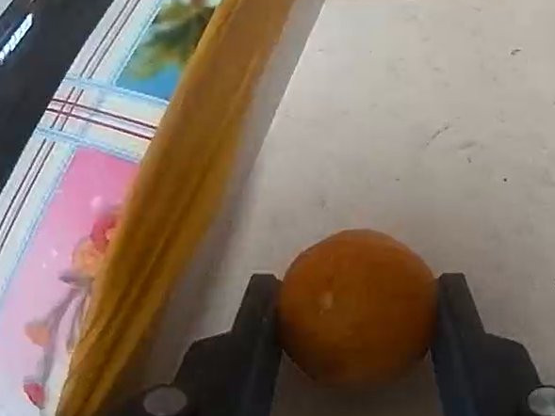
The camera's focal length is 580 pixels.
> Let's figure out how wide the orange fruit at x=359, y=294 is. (Unit: millimetres) Tell me briefly.
Width-wise, the orange fruit at x=359, y=294 comes in at 30 mm.
> Give me the depth of the orange fruit at x=359, y=294. (Unit: millimetres) Tell me briefly.
The distance between the lens and the orange fruit at x=359, y=294 is 104 mm.
